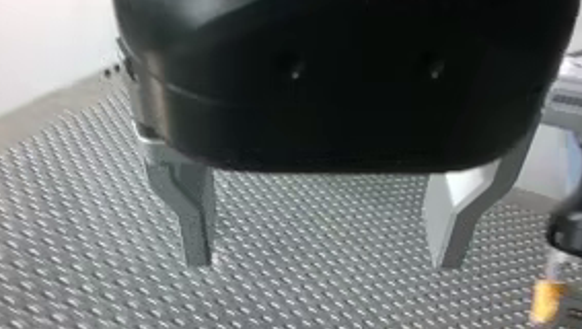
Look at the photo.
Q1. In this image, which is closer: pixel column 62, row 132 or pixel column 467, row 309?
Options: pixel column 467, row 309 | pixel column 62, row 132
A1. pixel column 467, row 309

Q2. How far off is pixel column 334, row 196 from pixel column 328, row 223?
Options: 3 cm | 7 cm
A2. 7 cm

Q3. How far from pixel column 62, row 132 is pixel column 75, row 295?
Options: 8 cm | 4 cm | 15 cm | 29 cm
A3. 29 cm

Q4. Which is further into the scene, pixel column 75, row 295 or pixel column 328, row 223?
Options: pixel column 328, row 223 | pixel column 75, row 295
A4. pixel column 328, row 223

Q5. How far away does pixel column 334, row 196 sit from the point where this was shot?
Options: 73 cm | 136 cm
A5. 73 cm

Q6. Check whether the distance from the camera to pixel column 241, row 235 is below 30 cm.
Options: No | Yes
A6. No

Q7. For this image, determine the depth of pixel column 202, row 278.
Options: 28 cm | 53 cm | 15 cm
A7. 53 cm

